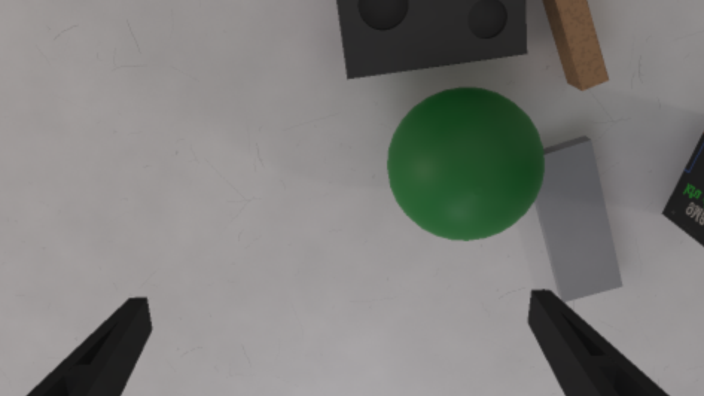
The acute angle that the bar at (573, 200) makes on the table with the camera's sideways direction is 71 deg.
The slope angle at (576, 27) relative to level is 0 deg.
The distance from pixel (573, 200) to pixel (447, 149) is 9.7 centimeters.
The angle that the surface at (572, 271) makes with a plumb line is 90 deg.
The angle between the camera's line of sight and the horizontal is 69 deg.
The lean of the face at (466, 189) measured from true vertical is 82 deg.
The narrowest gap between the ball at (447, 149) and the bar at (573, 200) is 1.0 centimeters.
